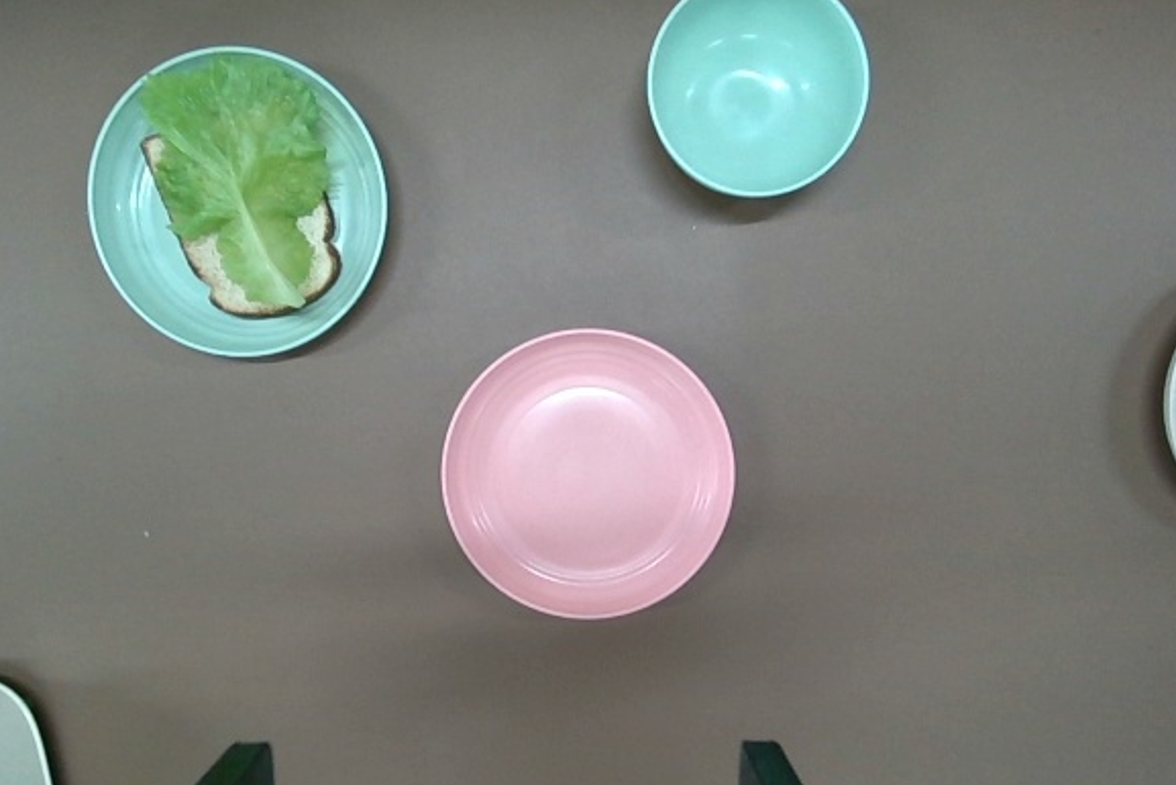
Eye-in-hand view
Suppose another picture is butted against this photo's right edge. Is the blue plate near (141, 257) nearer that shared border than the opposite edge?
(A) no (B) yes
A
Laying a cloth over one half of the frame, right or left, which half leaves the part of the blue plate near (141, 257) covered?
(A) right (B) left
B
